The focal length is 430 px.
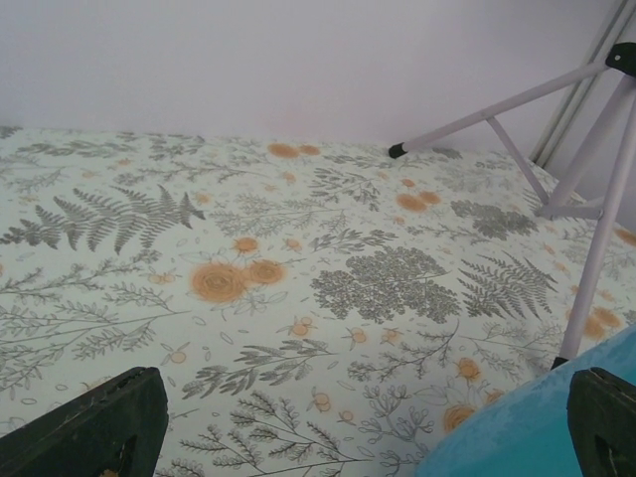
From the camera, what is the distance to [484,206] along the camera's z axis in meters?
0.58

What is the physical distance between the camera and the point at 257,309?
1.123 feet

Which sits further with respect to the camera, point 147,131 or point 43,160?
point 147,131

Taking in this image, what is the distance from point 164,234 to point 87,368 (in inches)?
5.60

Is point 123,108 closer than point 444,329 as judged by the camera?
No

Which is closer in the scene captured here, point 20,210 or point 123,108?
point 20,210

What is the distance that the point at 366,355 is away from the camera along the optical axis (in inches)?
12.89

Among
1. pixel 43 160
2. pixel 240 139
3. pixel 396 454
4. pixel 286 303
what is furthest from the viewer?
pixel 240 139

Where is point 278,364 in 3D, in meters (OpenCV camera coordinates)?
(-0.027, 0.088, 0.305)

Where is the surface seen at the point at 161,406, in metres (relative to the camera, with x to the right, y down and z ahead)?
(-0.035, 0.038, 0.100)

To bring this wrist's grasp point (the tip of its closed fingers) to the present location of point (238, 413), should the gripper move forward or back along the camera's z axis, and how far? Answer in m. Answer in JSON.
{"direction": "forward", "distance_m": 0.175}

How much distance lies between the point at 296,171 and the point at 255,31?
0.17 m

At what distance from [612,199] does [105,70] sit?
514 mm

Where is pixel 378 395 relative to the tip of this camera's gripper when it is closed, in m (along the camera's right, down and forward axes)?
(0.032, 0.076, 0.207)

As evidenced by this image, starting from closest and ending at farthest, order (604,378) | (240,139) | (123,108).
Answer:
(604,378) < (123,108) < (240,139)

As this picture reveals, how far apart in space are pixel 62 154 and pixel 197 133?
152 millimetres

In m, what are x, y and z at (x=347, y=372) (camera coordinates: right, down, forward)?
(0.022, 0.097, 0.311)

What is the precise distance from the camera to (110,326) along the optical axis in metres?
0.30

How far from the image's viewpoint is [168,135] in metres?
0.54

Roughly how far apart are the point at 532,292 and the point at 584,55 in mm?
522

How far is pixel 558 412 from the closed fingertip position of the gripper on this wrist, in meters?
0.09

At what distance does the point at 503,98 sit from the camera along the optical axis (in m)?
0.70

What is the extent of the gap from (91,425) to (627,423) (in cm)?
9.2

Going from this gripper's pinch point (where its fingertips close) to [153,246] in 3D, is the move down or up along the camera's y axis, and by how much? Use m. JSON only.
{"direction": "up", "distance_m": 0.027}

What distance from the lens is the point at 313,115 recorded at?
0.59 meters

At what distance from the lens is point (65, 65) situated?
45.6 cm

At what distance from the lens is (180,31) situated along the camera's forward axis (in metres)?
0.47
